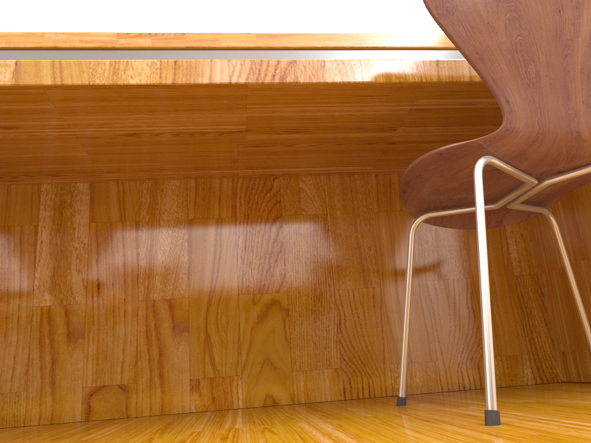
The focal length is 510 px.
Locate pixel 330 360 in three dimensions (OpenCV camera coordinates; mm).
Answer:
(84, 328, 1209)

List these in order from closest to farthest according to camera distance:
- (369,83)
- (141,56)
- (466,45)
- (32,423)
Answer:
(466,45) → (369,83) → (32,423) → (141,56)

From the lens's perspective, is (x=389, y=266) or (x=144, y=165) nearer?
(x=144, y=165)

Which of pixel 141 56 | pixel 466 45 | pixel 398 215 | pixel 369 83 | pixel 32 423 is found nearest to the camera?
pixel 466 45

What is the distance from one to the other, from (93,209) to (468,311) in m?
0.96

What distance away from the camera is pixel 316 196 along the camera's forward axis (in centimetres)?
132

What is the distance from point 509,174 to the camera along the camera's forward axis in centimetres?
82

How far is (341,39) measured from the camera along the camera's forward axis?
1.51 metres

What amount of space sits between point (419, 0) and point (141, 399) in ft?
14.0

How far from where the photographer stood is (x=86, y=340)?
3.82 ft

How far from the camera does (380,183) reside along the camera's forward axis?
4.43 ft

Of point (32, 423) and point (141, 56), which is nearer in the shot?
point (32, 423)

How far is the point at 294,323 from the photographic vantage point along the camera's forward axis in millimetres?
1224

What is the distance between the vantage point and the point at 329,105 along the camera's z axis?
981 mm

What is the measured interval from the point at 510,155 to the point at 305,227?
0.61 metres

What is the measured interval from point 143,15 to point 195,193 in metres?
4.12

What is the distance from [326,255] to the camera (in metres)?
1.28

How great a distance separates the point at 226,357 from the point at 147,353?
0.59ft

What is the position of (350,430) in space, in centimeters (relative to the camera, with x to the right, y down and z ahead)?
(7, 26, 64)

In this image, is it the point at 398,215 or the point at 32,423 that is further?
the point at 398,215

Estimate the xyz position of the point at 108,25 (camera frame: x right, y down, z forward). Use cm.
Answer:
(-182, -190, 496)

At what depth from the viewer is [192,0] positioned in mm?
4557

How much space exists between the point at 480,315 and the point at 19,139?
3.67 feet
